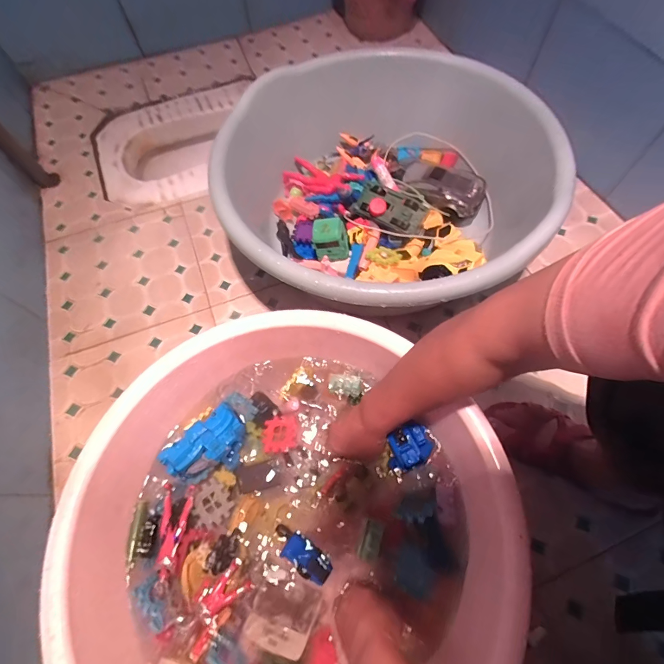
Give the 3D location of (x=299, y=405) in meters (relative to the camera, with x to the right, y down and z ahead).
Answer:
(-0.046, 0.106, 0.519)

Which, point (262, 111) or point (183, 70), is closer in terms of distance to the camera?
point (262, 111)

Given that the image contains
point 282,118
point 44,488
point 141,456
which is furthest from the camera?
point 282,118

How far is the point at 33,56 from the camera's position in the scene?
100.3 centimetres

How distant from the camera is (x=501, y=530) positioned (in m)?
0.374

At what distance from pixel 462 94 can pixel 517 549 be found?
0.800m

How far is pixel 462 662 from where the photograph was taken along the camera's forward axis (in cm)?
34.7

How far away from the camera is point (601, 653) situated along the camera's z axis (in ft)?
1.498

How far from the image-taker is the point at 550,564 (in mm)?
502

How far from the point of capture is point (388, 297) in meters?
0.479

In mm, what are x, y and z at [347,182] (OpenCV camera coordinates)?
(33, -312, 754)

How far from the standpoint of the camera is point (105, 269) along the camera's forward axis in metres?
0.757

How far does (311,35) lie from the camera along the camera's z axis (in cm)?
115.6

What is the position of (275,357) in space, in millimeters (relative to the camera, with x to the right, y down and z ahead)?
(-86, 39, 546)

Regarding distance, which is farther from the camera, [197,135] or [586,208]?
[197,135]

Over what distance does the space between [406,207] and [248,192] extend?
1.425 feet

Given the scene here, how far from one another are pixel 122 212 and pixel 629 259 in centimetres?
91.3

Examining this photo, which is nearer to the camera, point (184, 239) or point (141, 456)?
point (141, 456)

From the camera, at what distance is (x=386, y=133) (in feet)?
3.011

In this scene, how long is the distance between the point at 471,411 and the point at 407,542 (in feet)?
0.604

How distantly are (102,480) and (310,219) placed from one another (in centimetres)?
56.9

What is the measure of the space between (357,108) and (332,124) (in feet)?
0.242

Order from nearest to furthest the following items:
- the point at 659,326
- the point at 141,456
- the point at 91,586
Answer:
the point at 659,326 → the point at 91,586 → the point at 141,456
